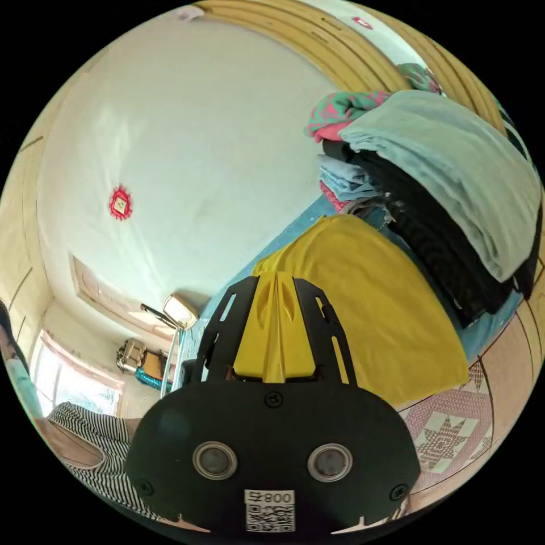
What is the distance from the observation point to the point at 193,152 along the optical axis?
0.74m

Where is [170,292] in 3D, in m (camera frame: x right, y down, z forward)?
(-1.172, 0.177, 1.557)

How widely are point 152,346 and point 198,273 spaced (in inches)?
100.24

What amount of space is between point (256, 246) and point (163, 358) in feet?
10.69

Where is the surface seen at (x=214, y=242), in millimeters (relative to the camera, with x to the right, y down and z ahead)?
(-488, -276, 1219)

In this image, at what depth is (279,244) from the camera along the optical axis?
45.80 inches

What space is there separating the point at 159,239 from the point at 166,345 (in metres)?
2.53

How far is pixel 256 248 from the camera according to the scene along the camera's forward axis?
4.242 feet

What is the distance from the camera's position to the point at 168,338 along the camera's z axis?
8.374ft

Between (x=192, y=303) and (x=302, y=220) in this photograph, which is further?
(x=192, y=303)

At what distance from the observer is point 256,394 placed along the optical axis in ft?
0.15

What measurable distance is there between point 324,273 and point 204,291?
4.949 feet

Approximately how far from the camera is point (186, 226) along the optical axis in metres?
1.09

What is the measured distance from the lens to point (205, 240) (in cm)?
120.1

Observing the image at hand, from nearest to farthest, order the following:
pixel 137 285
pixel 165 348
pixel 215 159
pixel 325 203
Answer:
pixel 215 159
pixel 325 203
pixel 137 285
pixel 165 348

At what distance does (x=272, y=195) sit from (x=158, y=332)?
300.3 cm

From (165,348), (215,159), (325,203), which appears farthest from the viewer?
(165,348)

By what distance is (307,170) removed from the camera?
2.947ft

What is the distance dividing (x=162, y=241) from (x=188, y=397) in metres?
1.49

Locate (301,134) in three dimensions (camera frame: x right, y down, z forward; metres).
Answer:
(0.159, -0.864, 0.728)

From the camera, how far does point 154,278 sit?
55.28 inches

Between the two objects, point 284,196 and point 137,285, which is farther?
point 137,285

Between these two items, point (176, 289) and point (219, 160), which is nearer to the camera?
point (219, 160)
